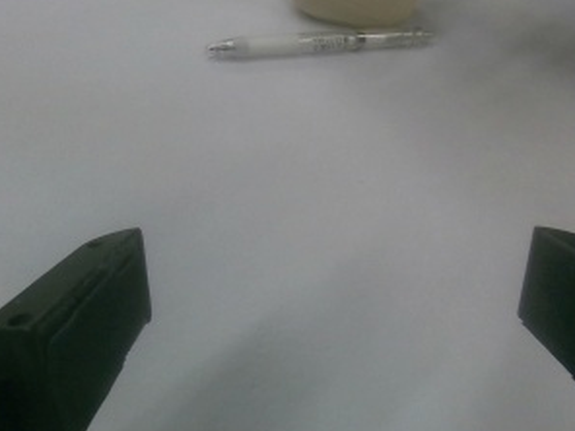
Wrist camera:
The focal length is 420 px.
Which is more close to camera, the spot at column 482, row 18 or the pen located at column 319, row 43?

The pen located at column 319, row 43, by the look of it.

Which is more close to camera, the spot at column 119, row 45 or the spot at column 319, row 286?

The spot at column 319, row 286, by the look of it.

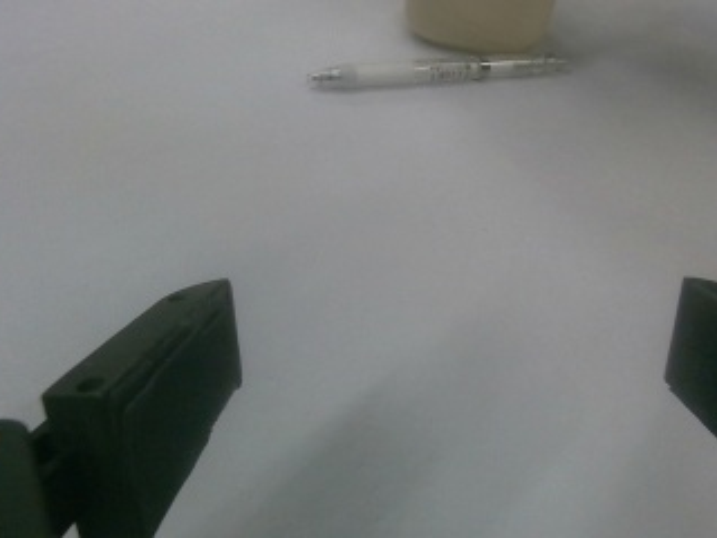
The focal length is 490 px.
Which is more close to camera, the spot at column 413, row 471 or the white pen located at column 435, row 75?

The spot at column 413, row 471, by the look of it.

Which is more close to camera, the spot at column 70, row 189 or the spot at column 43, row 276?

The spot at column 43, row 276, by the look of it.

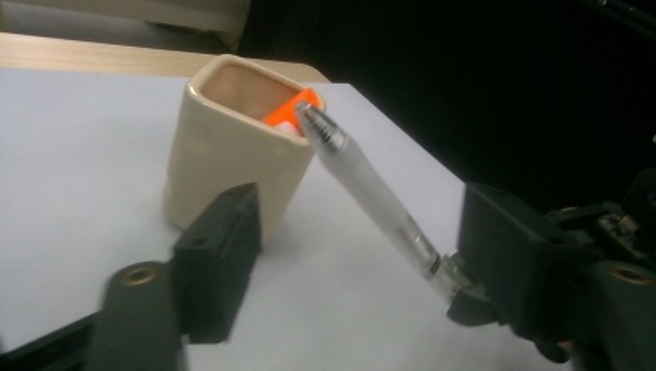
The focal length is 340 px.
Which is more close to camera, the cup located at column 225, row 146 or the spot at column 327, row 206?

The cup located at column 225, row 146, by the look of it.

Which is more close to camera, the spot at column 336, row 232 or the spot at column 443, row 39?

The spot at column 336, row 232, by the look of it.

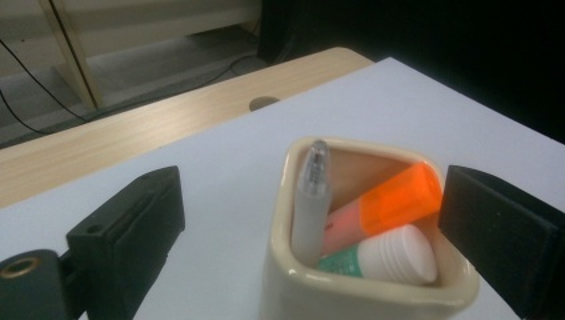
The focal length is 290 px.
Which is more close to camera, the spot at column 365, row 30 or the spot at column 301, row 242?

The spot at column 301, row 242, by the look of it.

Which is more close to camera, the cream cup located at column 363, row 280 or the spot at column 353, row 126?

The cream cup located at column 363, row 280, by the look of it.

